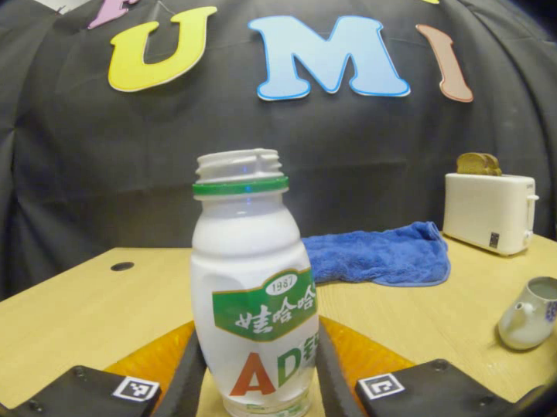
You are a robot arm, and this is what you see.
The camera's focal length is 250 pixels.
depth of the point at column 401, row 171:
55.3 cm
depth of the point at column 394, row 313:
26.1 cm
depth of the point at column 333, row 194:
56.8 cm
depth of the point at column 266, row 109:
53.0 cm
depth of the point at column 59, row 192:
57.3 cm
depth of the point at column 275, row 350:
8.8 cm
